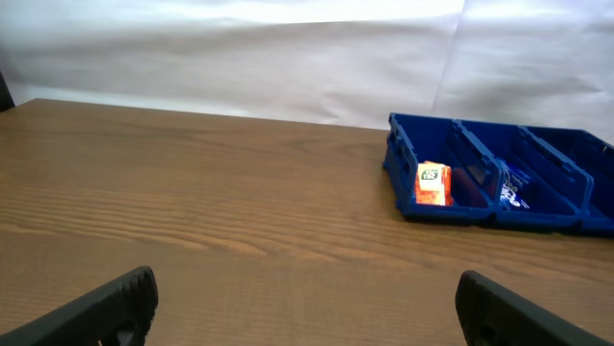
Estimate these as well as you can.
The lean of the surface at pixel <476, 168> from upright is 3°.
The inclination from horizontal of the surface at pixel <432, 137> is 87°.
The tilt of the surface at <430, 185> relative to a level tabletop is 46°.
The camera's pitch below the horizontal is 32°.
